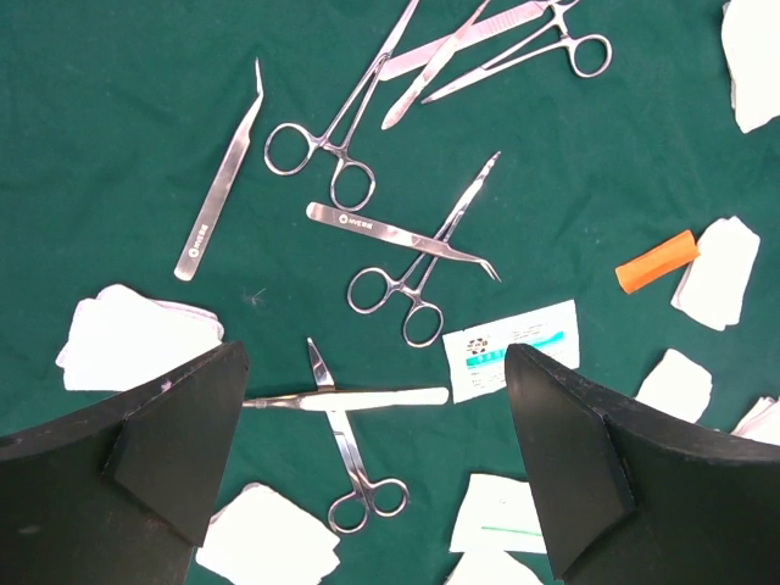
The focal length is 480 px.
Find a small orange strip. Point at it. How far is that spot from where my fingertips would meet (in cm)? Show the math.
Where the fingertips would meet: at (374, 351), depth ~ 14.9 cm
Small orange strip: at (678, 250), depth ~ 32.6 cm
Forward = object depth - fingertip depth = 32.6 - 14.9 = 17.7 cm
Right of the fingertips ~ 20.2 cm
Down from the fingertips ~ -5.0 cm
Distance = sqrt(forward**2 + right**2 + down**2) = sqrt(17.7**2 + 20.2**2 + (-5.0)**2) = 27.3 cm
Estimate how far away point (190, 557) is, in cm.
11.0
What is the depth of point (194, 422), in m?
0.11
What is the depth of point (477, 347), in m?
0.30
